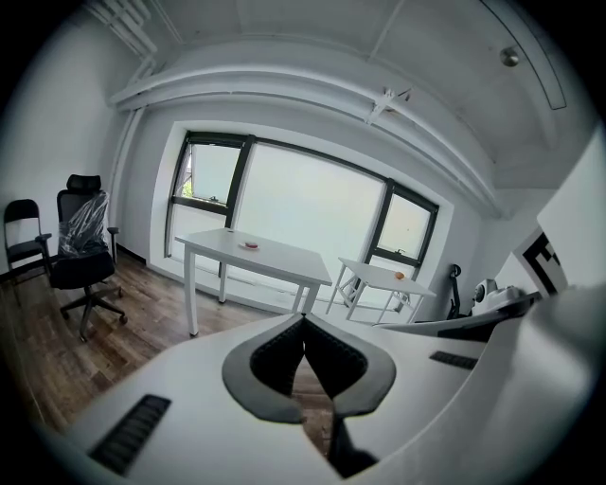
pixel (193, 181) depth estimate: 63.1 inches
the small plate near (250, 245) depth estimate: 33.8 inches
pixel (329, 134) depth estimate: 43.7 inches
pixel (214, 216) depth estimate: 60.0 inches
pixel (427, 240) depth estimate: 63.6 inches
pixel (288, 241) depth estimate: 63.3 inches
